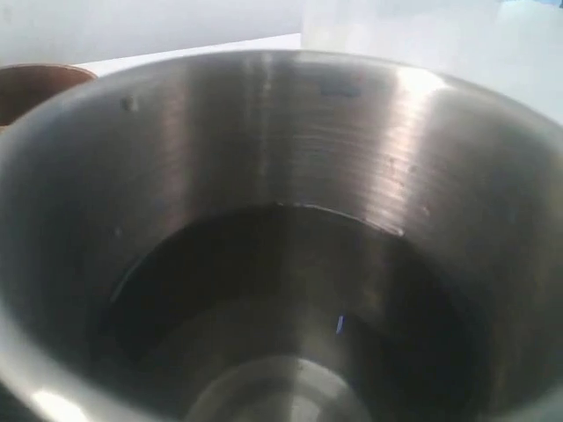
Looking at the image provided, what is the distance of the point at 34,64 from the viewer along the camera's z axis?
202mm

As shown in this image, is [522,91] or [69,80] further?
[522,91]

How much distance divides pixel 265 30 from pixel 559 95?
0.33 metres

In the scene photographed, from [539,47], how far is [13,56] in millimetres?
571

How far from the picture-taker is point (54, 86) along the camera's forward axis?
0.21m

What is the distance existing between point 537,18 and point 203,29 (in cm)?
49.5

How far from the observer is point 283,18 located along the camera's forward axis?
1.795ft

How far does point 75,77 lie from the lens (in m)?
0.20

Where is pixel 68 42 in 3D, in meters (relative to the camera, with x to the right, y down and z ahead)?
(-0.202, -0.142, 0.417)

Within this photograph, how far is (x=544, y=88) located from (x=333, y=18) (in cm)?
31.0

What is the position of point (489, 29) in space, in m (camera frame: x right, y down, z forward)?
(0.278, -0.215, 0.581)

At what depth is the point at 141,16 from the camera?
1.457ft

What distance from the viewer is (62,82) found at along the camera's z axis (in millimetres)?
206

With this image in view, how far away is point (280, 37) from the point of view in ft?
1.68

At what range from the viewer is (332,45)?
0.699 ft
